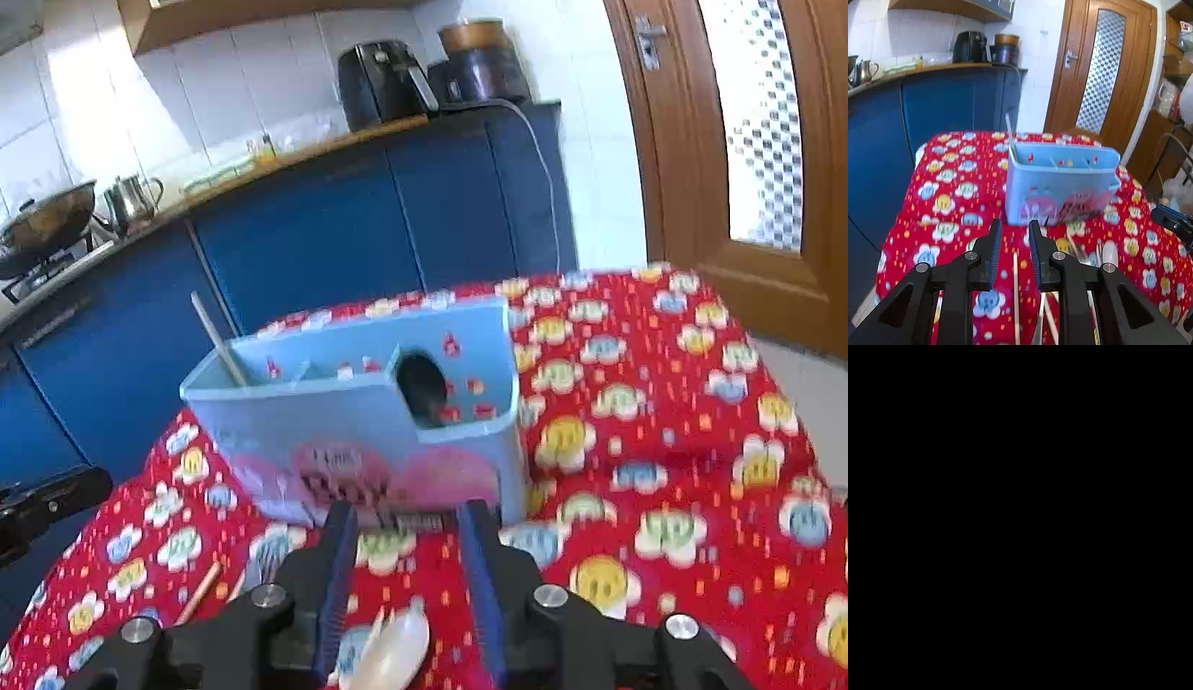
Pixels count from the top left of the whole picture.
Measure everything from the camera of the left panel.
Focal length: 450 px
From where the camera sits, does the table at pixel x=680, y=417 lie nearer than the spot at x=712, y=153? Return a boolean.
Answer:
true
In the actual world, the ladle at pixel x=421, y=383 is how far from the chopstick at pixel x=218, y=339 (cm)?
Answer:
About 14.3 centimetres apart.
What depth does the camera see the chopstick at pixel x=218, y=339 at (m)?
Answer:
I'd estimate 0.276 metres.
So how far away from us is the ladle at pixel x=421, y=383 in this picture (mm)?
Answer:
Roughly 247 millimetres from the viewpoint.
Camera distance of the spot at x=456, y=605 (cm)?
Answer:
That's 19.2 centimetres.
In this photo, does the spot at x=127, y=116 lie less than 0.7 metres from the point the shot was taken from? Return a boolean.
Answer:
false
